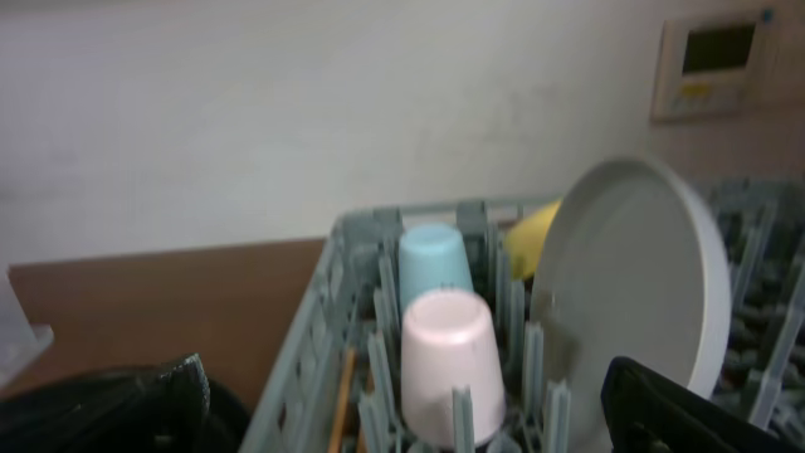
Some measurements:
(1) Is the gripper more to the left than the light-blue cup @ (434,266) is?
A. No
B. Yes
Solution: B
(2) Would the hand remain short of the light-blue cup @ (434,266) following a 100 mm forward move along its axis?
A. Yes
B. No
Solution: A
